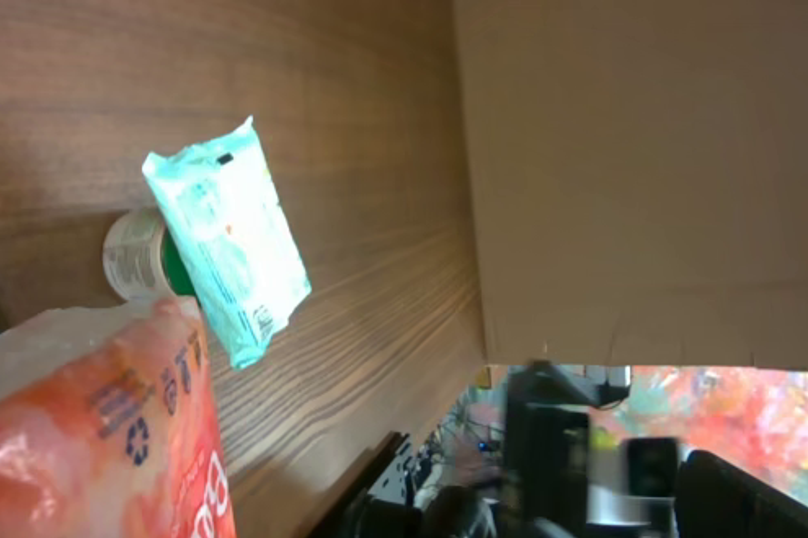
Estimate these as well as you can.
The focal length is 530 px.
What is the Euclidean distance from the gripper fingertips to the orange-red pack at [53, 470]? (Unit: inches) around 2.3 in
